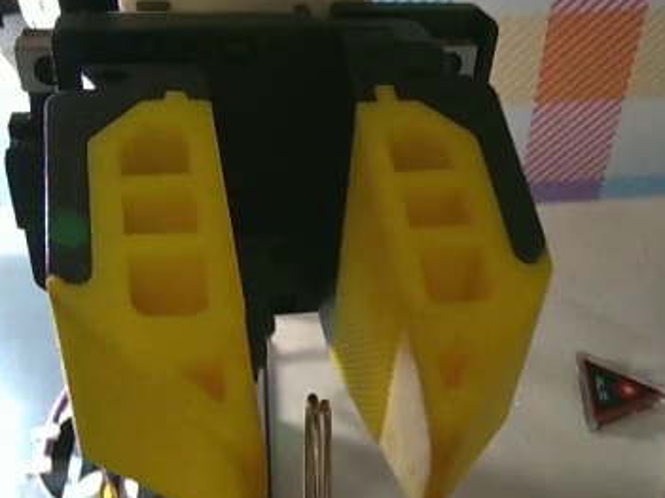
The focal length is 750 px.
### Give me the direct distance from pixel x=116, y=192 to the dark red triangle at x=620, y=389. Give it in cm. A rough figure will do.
48 cm

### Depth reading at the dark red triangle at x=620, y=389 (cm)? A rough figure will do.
52 cm

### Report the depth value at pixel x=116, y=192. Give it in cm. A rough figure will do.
11 cm

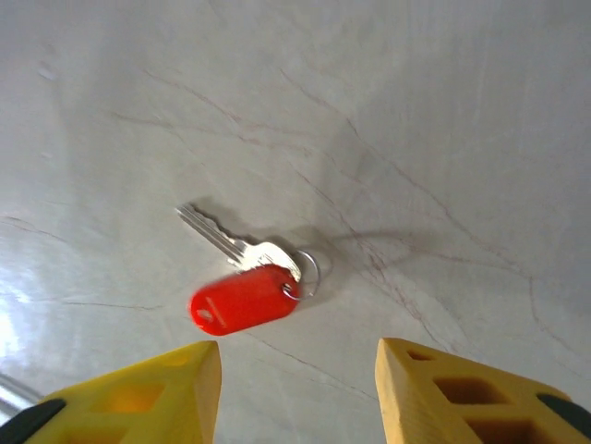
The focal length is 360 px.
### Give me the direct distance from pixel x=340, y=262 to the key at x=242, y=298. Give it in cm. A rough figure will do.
4 cm

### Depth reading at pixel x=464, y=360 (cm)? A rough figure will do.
8 cm

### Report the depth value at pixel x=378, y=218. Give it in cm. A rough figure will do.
12 cm

